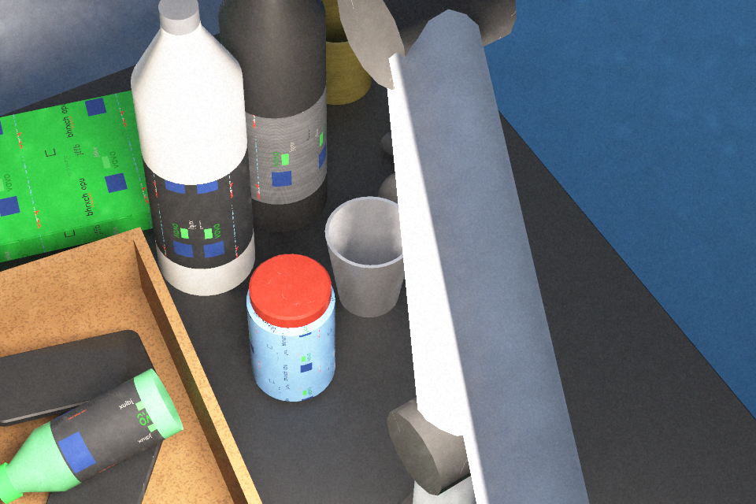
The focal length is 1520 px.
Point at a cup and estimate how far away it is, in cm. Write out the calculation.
Pixel: (368, 244)
Endpoints: (359, 198), (371, 317)
Span in the image = sqrt((371 - 359)^2 + (317 - 198)^2) = 120 px
Actual span ≈ 10.7 cm
Distance = focal length * actual span / span in the image = 1520 * 10.7 / 120 = 135.5 cm
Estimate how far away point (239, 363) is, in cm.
131.4
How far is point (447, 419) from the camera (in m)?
1.02
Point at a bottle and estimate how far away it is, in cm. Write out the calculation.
Pixel: (194, 153)
Endpoints: (141, 151), (246, 143)
Span in the image = sqrt((246 - 141)^2 + (151 - 143)^2) = 105 px
Actual span ≈ 8.5 cm
Distance = focal length * actual span / span in the image = 1520 * 8.5 / 105 = 123.0 cm
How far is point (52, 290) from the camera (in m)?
1.31
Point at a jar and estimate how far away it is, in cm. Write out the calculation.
Pixel: (291, 327)
Endpoints: (249, 328), (334, 326)
Span in the image = sqrt((334 - 249)^2 + (328 - 326)^2) = 85 px
Actual span ≈ 6.9 cm
Distance = focal length * actual span / span in the image = 1520 * 6.9 / 85 = 123.4 cm
